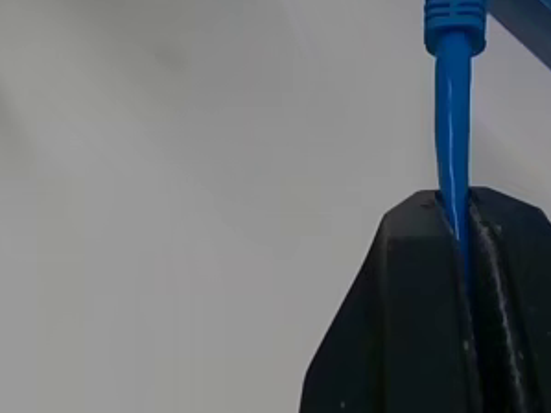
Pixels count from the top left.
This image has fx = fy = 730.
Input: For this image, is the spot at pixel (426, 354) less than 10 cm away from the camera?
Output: yes
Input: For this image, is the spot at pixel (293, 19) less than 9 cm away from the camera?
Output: no
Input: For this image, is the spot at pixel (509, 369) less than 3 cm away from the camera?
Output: no
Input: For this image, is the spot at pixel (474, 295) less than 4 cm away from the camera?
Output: no
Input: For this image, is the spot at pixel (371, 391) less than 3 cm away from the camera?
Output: no
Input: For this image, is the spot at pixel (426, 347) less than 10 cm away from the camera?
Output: yes
